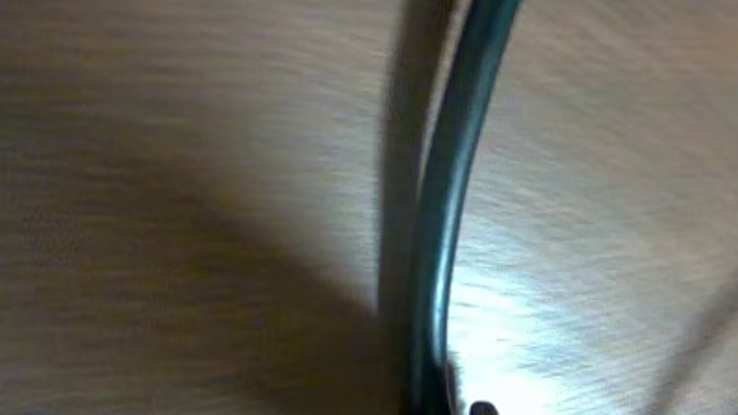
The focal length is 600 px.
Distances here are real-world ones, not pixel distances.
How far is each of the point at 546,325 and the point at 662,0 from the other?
0.174 feet

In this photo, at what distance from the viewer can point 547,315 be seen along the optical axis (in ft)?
0.32

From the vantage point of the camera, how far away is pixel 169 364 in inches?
3.02

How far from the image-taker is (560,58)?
0.271ft

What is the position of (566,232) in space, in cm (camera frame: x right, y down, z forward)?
(3.1, 0.4, 9.3)

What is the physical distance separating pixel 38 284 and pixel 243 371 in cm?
2.6

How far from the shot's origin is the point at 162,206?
71 millimetres

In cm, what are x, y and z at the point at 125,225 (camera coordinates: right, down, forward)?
(-2.7, 0.2, 7.0)

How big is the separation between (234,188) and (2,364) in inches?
1.26

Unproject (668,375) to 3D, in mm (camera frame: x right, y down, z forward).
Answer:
(61, 34, 114)

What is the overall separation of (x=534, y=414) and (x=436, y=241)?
0.04 meters

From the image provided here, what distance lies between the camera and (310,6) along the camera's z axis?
2.74 inches

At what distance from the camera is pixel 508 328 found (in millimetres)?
95

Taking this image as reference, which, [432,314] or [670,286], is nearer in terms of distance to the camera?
[432,314]

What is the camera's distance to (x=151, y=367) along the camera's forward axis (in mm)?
76

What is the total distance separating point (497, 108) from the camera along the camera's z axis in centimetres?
8.2

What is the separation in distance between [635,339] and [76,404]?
90 mm

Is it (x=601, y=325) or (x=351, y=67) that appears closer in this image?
(x=351, y=67)

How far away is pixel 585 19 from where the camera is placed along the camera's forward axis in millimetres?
82
